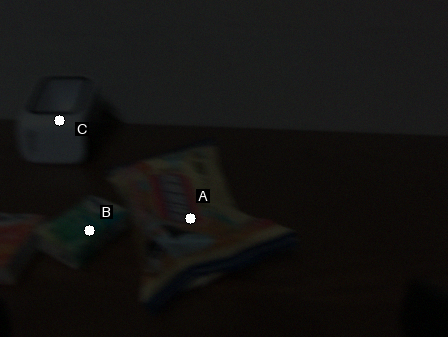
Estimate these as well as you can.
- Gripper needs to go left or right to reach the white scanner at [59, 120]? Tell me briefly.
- Left for the white scanner at [59, 120].
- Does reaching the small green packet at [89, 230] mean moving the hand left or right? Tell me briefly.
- Should be left.
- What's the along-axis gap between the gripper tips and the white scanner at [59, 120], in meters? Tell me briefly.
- 0.398 m.
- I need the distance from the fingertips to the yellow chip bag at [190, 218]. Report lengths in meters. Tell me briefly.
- I estimate 0.253 m.
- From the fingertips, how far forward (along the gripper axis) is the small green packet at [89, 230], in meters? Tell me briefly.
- 0.220 m in the pointing direction.
